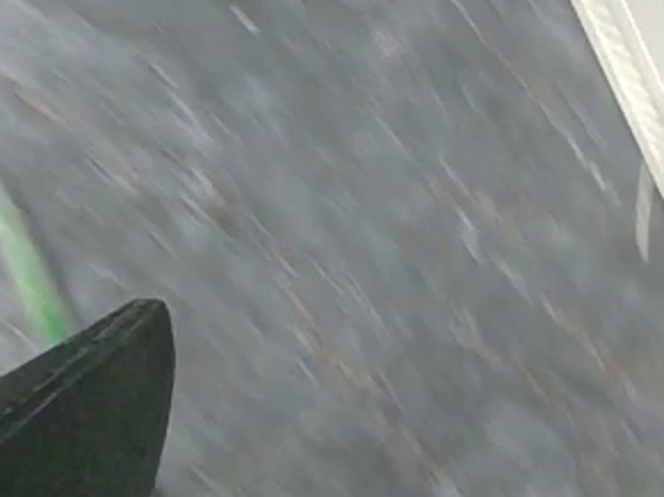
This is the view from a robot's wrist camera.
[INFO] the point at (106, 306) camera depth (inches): 10.5
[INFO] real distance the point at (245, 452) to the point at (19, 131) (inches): 4.1
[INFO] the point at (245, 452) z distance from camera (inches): 10.9
